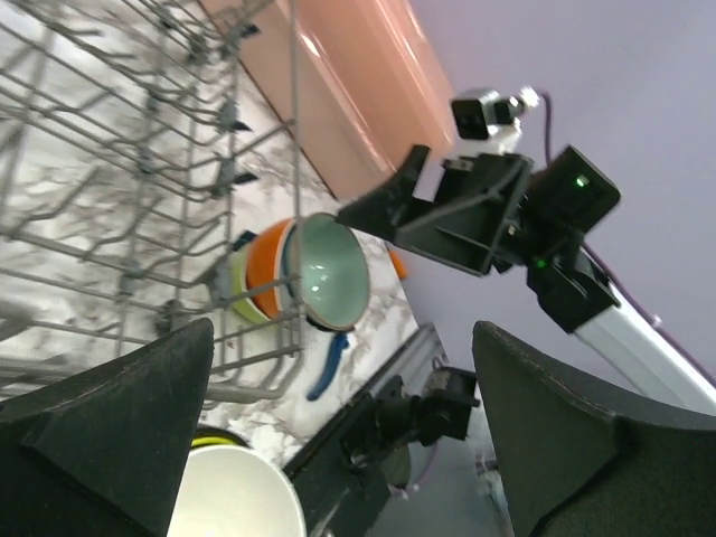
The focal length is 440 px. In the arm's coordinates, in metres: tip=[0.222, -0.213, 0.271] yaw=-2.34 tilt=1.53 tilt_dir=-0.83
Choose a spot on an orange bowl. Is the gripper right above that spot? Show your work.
Orange bowl: pixel (266, 246)
Spot straight below the gripper: (6, 444)
Error right in the picture ≈ 0.103 m
Error up in the picture ≈ 0.185 m
Picture right, in the arm's axes = (cos(yaw), sin(yaw)) = (cos(-2.34), sin(-2.34)) = (-0.696, -0.718)
Picture up, in the arm's axes = (-sin(yaw), cos(yaw)) = (0.718, -0.696)
Move = error right × picture right + error up × picture up = 0.103 × (-0.696, -0.718) + 0.185 × (0.718, -0.696) = (0.061, -0.203) m
Goal = tip + move = (0.222, -0.213) + (0.061, -0.203) = (0.283, -0.416) m
Length of the move = √(0.061² + (-0.203)²) = 0.212 m
Lined up (within 0.02 m)? 0.212 ≥ 0.02, so no
